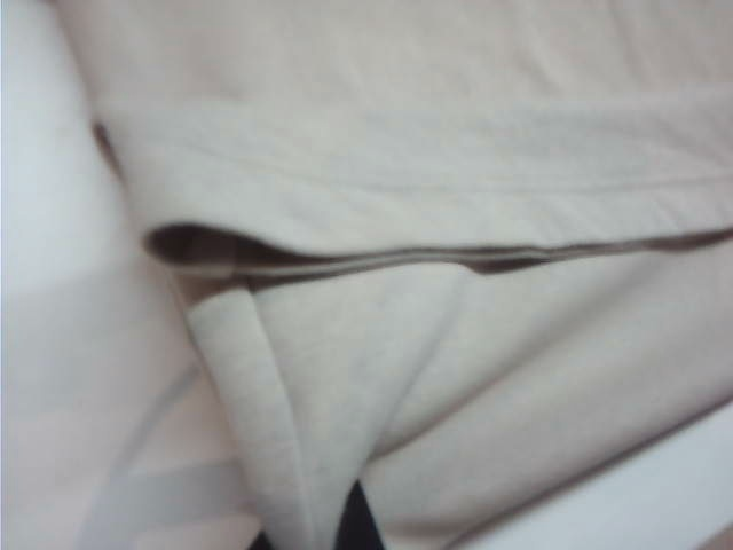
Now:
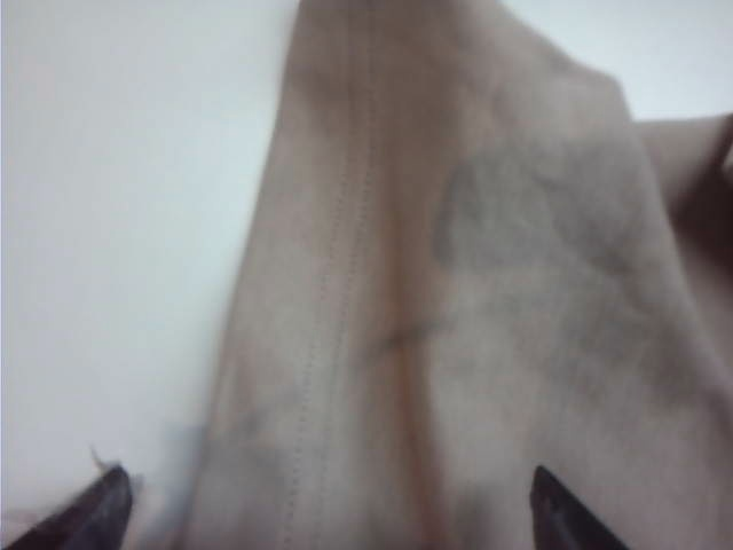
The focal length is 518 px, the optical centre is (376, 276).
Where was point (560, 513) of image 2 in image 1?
on the gripper
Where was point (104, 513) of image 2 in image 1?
on the gripper
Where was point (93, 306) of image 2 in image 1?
out of view
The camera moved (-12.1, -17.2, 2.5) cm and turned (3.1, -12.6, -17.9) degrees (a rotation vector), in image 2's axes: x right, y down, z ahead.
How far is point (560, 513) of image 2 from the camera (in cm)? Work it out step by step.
Match in image 1: it moves with the camera, so can't triangulate
Depth by eye ≈ 8.2 cm
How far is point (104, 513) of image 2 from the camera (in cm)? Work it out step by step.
Match in image 1: it moves with the camera, so can't triangulate
Depth by eye ≈ 8.1 cm
